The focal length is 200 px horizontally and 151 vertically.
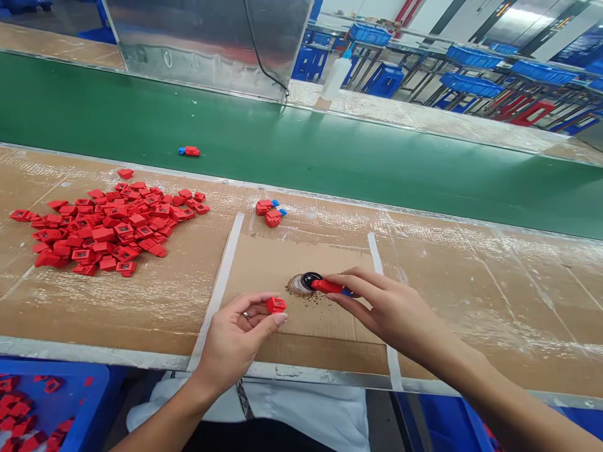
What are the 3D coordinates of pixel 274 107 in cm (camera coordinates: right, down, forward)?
(-11.1, -63.5, 82.7)

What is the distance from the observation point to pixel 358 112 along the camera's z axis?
948mm

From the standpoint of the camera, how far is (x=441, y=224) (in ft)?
1.897

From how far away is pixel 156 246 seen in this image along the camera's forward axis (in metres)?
0.265

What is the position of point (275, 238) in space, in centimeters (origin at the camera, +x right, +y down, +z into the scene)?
(-4.9, 3.1, 36.9)

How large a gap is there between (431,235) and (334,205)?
232 mm

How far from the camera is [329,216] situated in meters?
0.460

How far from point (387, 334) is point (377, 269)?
196 mm

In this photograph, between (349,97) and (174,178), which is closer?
(174,178)

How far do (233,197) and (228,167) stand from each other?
13.3cm

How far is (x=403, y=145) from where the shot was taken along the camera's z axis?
2.760 feet

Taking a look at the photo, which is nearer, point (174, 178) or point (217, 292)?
point (217, 292)

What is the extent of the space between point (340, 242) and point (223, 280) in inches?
9.47

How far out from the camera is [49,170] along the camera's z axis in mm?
294

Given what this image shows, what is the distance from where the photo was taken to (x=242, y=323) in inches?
9.42

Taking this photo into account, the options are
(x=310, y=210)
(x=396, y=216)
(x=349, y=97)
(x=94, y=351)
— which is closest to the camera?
(x=94, y=351)

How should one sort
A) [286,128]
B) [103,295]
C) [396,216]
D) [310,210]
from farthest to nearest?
[286,128] → [396,216] → [310,210] → [103,295]

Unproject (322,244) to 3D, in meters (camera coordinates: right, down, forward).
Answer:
(0.037, 0.046, 0.398)

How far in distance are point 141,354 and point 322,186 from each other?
0.529 m

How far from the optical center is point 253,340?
20.6cm

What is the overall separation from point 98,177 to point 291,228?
0.412 m

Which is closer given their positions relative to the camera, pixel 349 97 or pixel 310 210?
pixel 310 210

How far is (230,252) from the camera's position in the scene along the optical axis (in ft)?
1.044
